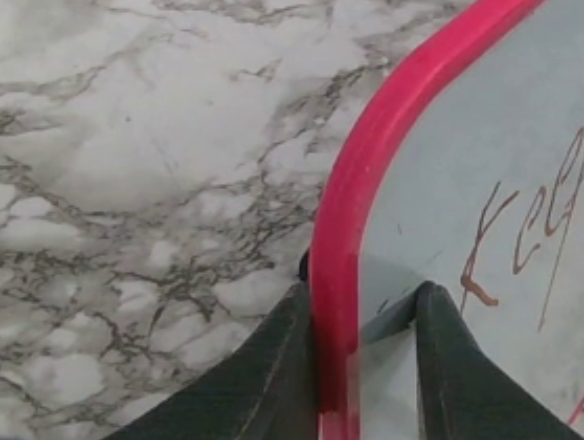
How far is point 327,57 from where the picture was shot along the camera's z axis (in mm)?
474

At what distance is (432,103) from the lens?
115 millimetres

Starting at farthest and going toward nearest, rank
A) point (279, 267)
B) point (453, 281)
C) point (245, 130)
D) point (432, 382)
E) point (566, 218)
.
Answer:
point (245, 130), point (279, 267), point (566, 218), point (453, 281), point (432, 382)

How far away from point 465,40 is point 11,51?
34.6 centimetres

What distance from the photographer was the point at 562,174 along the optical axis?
18.7 centimetres

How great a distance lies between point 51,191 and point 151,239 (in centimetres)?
5.0

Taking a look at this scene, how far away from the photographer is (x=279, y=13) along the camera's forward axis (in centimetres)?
47.7

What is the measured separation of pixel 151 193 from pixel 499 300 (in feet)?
0.806

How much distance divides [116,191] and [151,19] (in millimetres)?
105

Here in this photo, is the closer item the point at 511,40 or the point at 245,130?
the point at 511,40

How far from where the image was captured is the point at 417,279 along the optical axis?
0.143 meters

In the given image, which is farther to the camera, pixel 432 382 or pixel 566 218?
pixel 566 218

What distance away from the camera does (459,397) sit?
0.091 meters

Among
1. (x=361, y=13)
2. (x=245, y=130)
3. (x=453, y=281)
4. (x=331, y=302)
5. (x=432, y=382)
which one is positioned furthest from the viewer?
(x=361, y=13)

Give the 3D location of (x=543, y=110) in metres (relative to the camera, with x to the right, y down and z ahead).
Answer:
(0.049, -0.021, 0.154)

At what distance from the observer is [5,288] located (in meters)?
0.369

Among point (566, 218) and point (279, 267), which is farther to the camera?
point (279, 267)

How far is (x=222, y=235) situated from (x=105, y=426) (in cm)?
10.3

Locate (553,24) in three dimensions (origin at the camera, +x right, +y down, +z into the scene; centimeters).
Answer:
(4.6, -3.4, 13.8)

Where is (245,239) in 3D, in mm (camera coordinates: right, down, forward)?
(-22, 10, 410)

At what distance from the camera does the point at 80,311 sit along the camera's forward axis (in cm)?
37.4

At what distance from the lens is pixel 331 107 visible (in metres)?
0.459

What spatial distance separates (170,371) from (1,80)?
0.530 ft
